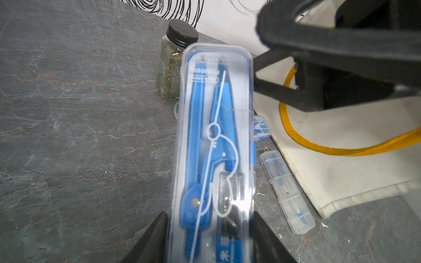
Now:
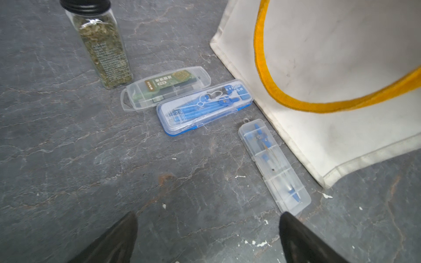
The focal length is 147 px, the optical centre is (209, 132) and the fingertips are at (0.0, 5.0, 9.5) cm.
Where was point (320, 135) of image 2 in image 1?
[321, 173]
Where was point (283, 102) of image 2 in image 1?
[297, 141]
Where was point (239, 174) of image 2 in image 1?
[259, 192]
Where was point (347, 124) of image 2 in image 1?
[342, 168]
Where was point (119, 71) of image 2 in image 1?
[178, 88]
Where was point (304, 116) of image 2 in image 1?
[308, 156]
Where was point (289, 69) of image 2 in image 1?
[301, 117]
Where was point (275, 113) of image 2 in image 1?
[287, 149]
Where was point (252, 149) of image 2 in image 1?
[271, 173]
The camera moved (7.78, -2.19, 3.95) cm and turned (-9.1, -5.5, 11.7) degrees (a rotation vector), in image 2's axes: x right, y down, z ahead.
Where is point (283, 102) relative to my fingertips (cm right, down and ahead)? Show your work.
Same point in image 1: (297, 141)
Lens distortion: small
Corrected for the turn = (297, 141) rotated by (9.1, 5.5, -11.7) degrees = (316, 96)
Disparity in x = 316 - 283 = 33 px
Pixels from centre = 316 - 209 = 107 px
Depth = (focal length · move right - pixels from centre · move ahead) / disparity = (147 · 7.78 - 107 · 3.95) / 33 = (1143.66 - 422.65) / 33 = 721.01 / 33 = 21.8 cm
Right of the camera ≈ 11.0 cm
Down from the camera ≈ -4.2 cm
From the fingertips = (right, down, depth) - fingertips = (11.0, -4.2, 21.8) - (0.0, 5.0, 9.5) = (11.0, -9.2, 12.3) cm
Between the fingers? no
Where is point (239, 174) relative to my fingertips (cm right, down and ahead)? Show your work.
Same point in image 1: (259, 192)
Lens distortion: small
Corrected for the turn = (259, 192) rotated by (9.1, 5.5, -11.7) degrees = (281, 156)
Disparity in x = 281 - 239 = 42 px
Pixels from centre = 281 - 209 = 72 px
Depth = (focal length · move right - pixels from centre · move ahead) / disparity = (147 · 7.78 - 72 · 3.95) / 42 = (1143.66 - 284.4) / 42 = 859.26 / 42 = 20.5 cm
Right of the camera ≈ 4.2 cm
Down from the camera ≈ 5.4 cm
From the fingertips = (right, down, depth) - fingertips = (4.2, 5.4, 20.5) - (0.0, 5.0, 9.5) = (4.2, 0.4, 11.0) cm
Between the fingers? no
